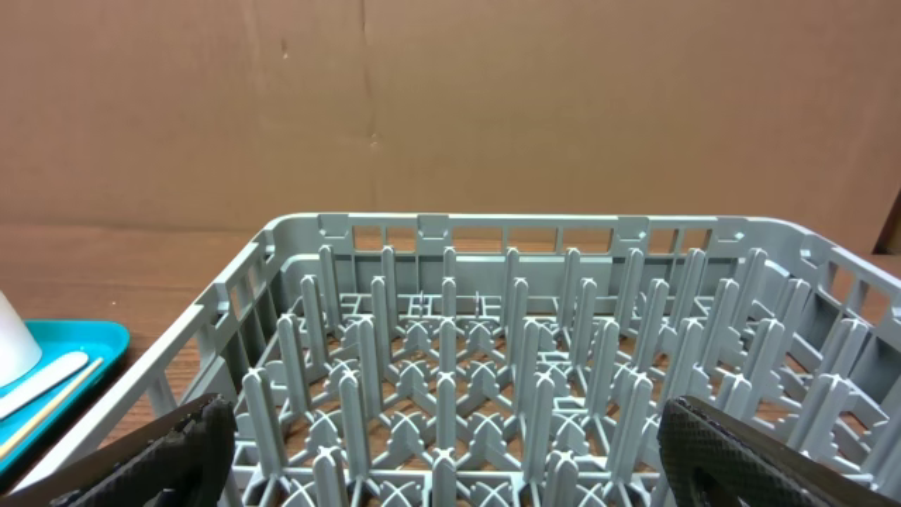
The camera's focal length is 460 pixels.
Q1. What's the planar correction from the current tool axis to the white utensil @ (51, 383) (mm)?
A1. Go 313 mm left and 172 mm down.

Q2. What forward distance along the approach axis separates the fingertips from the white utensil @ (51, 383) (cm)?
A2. Close to 20.7 cm.

